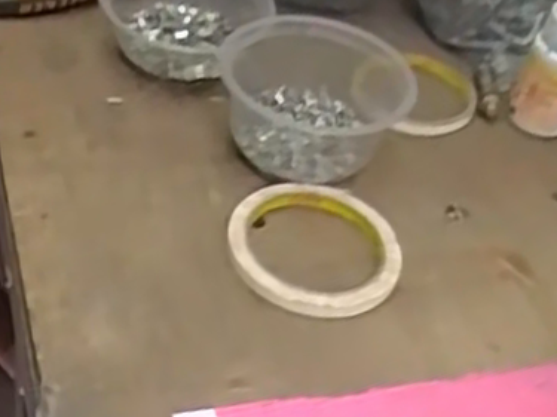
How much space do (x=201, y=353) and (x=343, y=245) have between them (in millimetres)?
128

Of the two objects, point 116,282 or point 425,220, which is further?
point 425,220

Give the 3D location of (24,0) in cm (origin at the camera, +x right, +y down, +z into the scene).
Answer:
(-17.6, -14.4, 68.0)

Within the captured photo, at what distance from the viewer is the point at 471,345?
53.1 cm

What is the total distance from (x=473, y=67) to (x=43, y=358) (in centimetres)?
40.4

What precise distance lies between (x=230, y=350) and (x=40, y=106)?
22.3cm

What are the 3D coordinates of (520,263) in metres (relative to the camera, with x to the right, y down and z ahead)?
(0.142, 0.033, 0.595)

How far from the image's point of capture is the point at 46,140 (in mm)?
597

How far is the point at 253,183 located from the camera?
0.596m

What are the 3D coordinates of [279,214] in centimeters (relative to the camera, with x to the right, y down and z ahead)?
(0.1, 0.4, 58.3)

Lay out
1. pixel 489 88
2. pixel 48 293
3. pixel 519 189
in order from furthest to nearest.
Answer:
pixel 489 88, pixel 519 189, pixel 48 293

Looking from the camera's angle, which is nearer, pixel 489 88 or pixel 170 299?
pixel 170 299

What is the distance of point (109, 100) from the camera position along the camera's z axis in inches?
25.13

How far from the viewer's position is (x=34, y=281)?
509mm

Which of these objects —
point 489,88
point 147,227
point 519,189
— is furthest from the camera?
point 489,88

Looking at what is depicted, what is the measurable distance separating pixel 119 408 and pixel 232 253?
0.121 m

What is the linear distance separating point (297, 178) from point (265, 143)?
2.9 cm

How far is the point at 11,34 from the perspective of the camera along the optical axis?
0.665 m

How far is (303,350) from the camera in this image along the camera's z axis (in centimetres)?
51.0

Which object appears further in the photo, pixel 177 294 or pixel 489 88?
pixel 489 88

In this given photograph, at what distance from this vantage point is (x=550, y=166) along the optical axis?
668 millimetres

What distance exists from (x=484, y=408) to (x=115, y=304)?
0.634 feet

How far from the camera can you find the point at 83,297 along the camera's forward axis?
1.674ft
